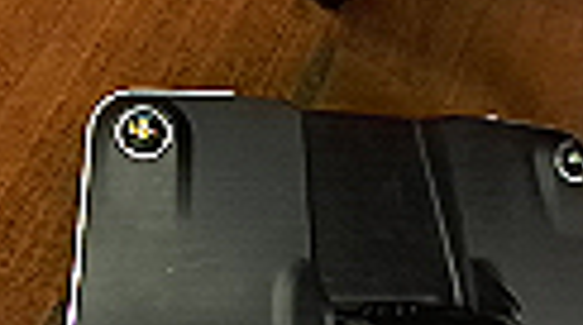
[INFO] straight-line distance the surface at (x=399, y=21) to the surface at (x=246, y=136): 598 mm
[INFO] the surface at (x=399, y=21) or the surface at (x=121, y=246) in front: the surface at (x=121, y=246)
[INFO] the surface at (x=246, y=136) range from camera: 451 mm
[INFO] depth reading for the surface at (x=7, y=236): 606 mm
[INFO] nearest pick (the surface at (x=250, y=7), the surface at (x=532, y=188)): the surface at (x=532, y=188)
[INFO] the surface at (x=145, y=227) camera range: 390 mm
